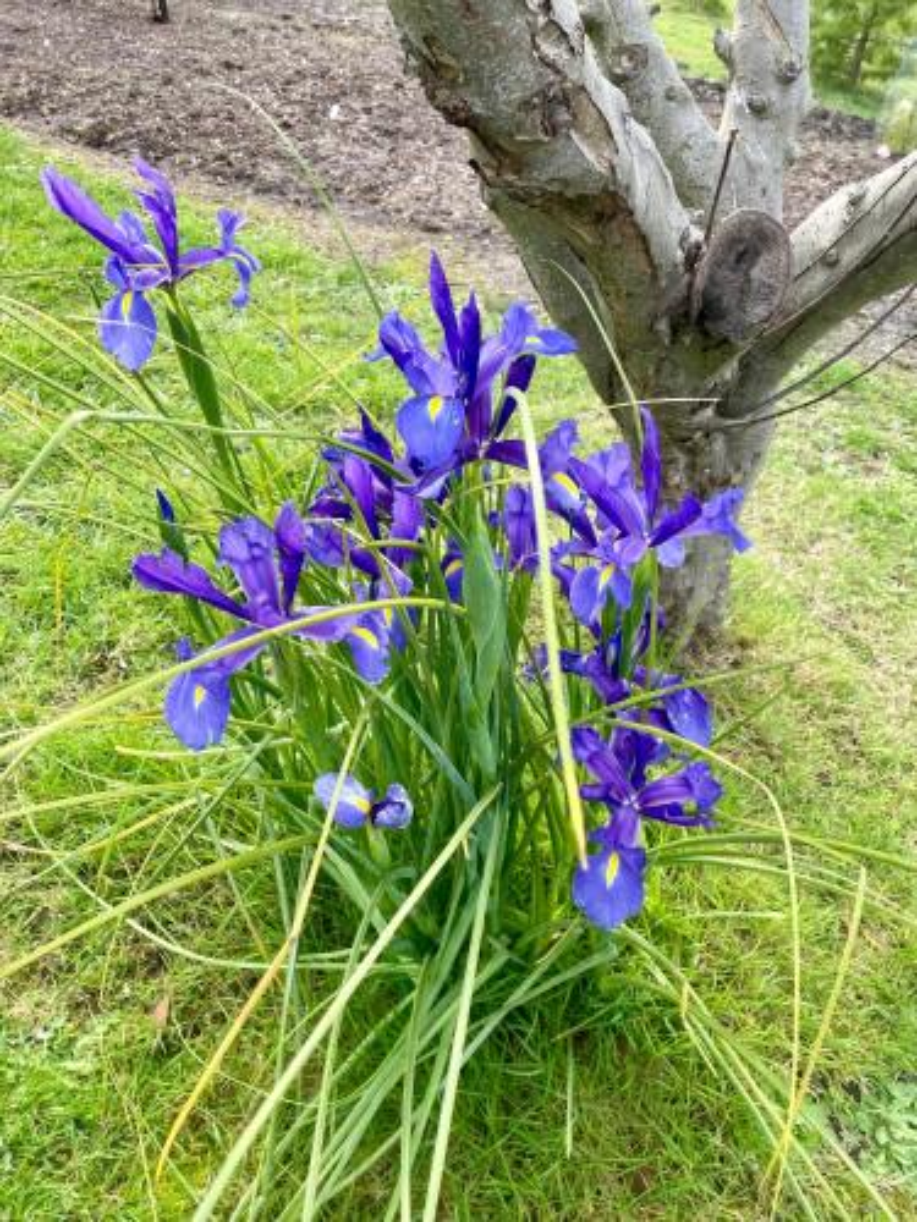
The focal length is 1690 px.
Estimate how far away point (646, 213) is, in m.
1.033
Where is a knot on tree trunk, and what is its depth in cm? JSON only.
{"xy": [742, 277], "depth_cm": 107.4}
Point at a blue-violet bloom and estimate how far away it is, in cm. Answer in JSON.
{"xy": [145, 257], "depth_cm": 82.6}
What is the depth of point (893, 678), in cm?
144.1
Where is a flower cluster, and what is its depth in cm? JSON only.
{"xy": [412, 543], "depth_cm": 77.3}
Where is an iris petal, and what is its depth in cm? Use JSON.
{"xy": [128, 328], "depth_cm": 79.1}
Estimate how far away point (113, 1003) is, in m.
1.031
